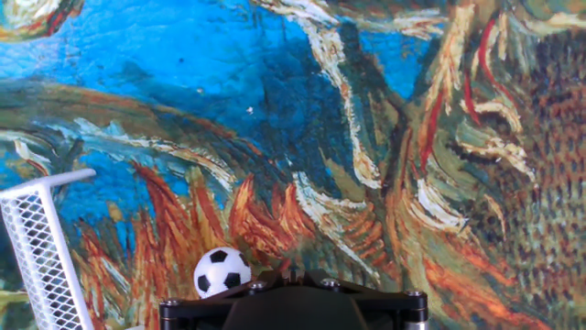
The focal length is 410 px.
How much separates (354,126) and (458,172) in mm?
79

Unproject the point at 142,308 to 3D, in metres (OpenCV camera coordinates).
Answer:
(-0.107, 0.095, 0.287)

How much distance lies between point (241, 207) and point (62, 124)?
128mm

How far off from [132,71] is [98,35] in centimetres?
3.1

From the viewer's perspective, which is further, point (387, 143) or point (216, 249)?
point (387, 143)

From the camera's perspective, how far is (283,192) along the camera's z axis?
0.925 ft

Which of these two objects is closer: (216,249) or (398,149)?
(216,249)

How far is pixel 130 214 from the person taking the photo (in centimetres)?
27.8

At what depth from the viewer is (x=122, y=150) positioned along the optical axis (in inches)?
10.80

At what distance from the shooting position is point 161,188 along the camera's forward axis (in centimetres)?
27.7

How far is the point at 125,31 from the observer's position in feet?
0.875

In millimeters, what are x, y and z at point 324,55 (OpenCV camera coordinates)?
(19, -77, 275)

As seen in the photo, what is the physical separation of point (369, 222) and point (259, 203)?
0.254 feet

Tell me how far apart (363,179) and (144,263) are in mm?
160

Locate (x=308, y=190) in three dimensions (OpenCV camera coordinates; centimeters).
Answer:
(0.8, 1.3, 28.3)

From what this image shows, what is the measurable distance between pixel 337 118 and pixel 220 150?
0.268 feet

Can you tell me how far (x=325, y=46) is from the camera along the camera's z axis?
27.4 cm

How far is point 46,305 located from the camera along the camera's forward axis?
256 mm

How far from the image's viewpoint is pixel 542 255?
11.61 inches

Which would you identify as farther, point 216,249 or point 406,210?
point 406,210

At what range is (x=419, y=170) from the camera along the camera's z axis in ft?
0.935
